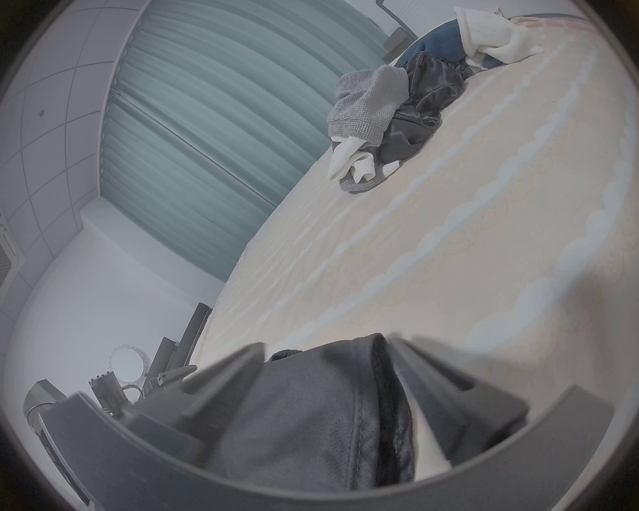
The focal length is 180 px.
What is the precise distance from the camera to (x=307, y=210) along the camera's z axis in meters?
0.48

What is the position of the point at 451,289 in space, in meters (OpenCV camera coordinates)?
(0.078, 0.021, 0.090)

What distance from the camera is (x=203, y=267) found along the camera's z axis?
7.648 feet

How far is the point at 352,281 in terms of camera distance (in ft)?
0.55

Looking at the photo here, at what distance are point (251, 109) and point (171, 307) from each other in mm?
2585

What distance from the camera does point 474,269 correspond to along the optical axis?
0.272 feet

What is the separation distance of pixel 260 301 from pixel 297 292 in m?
0.15

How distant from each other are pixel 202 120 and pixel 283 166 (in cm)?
85.5

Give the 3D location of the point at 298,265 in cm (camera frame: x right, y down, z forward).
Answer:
(-3.6, 1.7, 30.0)

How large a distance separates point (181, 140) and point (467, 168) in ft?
6.74

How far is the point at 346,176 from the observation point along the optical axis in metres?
0.27

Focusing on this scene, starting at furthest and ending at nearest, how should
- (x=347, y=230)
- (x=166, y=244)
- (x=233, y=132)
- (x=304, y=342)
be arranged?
(x=166, y=244) → (x=233, y=132) → (x=347, y=230) → (x=304, y=342)

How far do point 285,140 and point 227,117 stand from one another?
538mm

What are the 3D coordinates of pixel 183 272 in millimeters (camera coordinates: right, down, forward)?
(-1919, 242, 2141)

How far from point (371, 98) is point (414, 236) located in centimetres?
18.8

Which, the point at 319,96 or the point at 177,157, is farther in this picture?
the point at 177,157

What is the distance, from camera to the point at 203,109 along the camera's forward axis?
3.488 feet

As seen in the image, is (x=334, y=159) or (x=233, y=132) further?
(x=233, y=132)

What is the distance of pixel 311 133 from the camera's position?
4.040 ft

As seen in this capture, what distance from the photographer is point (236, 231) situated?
1896 mm

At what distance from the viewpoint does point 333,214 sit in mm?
302

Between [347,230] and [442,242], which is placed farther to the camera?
[347,230]

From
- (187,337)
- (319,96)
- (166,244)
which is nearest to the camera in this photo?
(319,96)
